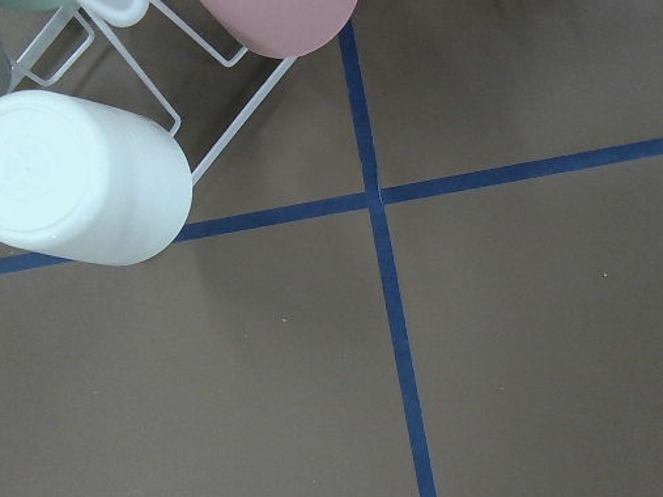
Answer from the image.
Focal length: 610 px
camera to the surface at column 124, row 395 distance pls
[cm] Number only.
37
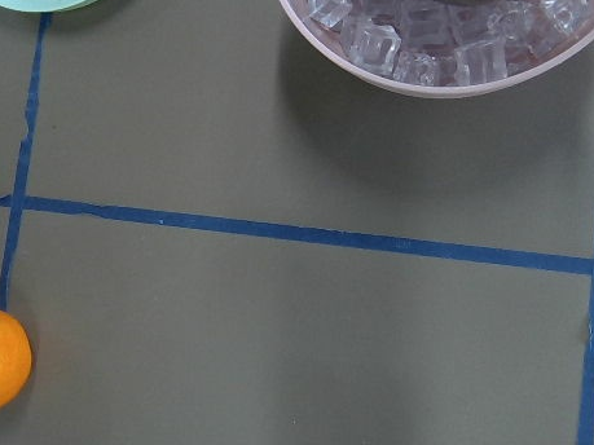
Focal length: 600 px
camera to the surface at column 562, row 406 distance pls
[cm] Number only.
36
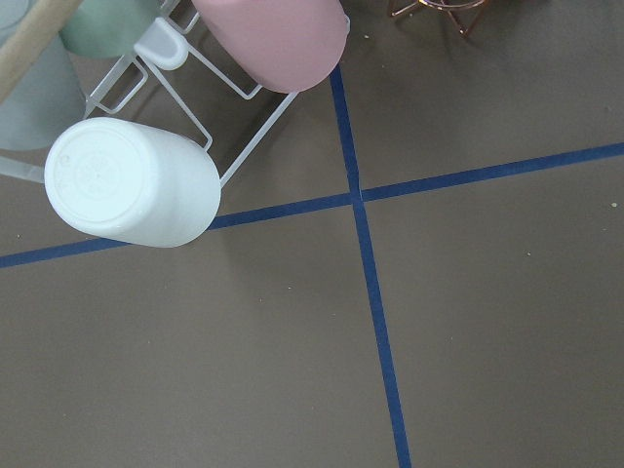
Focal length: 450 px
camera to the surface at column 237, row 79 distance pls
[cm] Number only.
37
